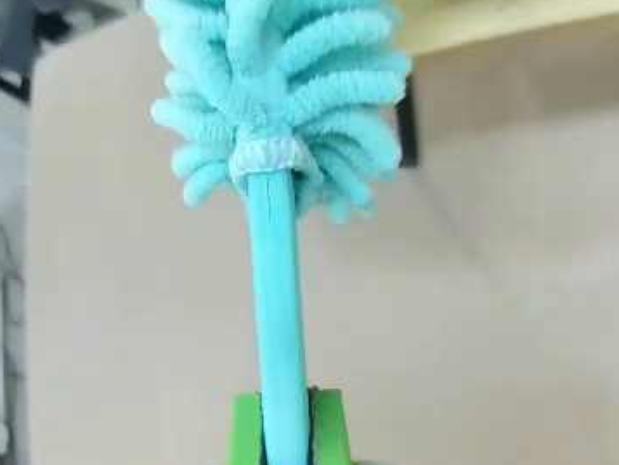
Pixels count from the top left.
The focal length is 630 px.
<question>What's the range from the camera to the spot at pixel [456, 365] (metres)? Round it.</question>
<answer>0.39 m</answer>
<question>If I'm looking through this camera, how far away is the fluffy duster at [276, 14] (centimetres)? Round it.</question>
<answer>13 cm</answer>
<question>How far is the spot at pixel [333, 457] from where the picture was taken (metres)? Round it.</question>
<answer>0.12 m</answer>
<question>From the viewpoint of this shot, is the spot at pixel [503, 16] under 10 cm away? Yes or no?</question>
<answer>no</answer>
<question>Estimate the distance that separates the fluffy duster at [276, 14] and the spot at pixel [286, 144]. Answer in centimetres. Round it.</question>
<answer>3 cm</answer>
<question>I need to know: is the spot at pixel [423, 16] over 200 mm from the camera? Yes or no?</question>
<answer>yes</answer>
